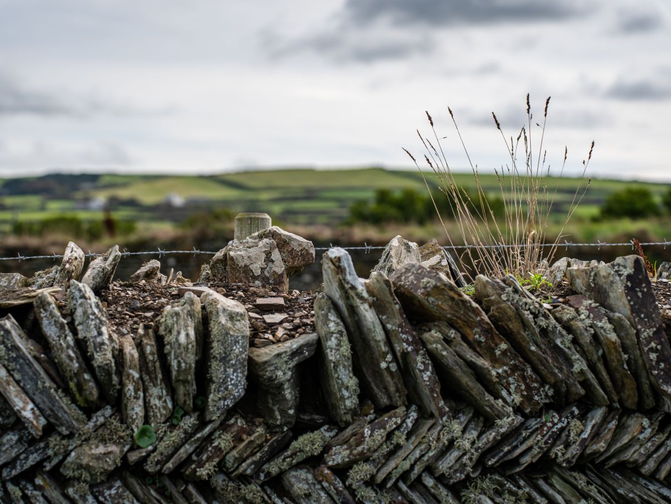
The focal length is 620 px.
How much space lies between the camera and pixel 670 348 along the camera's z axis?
4.54 meters

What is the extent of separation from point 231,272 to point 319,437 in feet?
6.53

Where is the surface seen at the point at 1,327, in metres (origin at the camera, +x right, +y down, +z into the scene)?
(-2.12, 0.48, 3.92)

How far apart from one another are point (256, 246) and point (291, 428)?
6.50 feet

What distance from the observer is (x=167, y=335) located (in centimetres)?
414

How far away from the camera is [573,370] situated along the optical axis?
4.40 meters

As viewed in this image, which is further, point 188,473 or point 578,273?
point 578,273

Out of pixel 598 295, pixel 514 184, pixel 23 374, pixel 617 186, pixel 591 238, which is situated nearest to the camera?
pixel 23 374

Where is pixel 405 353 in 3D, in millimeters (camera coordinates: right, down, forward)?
(468, 679, 4191)

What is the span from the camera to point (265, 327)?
14.6 ft

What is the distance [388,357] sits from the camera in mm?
4177

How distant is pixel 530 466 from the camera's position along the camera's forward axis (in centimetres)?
446

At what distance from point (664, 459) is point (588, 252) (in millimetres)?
13542

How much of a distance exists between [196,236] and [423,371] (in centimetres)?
1419

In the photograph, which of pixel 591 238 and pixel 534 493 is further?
pixel 591 238

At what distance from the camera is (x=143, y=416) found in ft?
13.0

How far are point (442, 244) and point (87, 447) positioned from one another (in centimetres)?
1503

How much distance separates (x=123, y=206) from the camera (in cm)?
6587

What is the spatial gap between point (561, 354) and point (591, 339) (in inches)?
9.1

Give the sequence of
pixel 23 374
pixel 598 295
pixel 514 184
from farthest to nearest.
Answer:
pixel 514 184, pixel 598 295, pixel 23 374

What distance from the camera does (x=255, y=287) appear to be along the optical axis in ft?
17.6

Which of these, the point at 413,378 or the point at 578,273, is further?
the point at 578,273

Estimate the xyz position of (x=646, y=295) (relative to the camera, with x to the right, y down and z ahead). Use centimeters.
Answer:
(224, 31, 451)
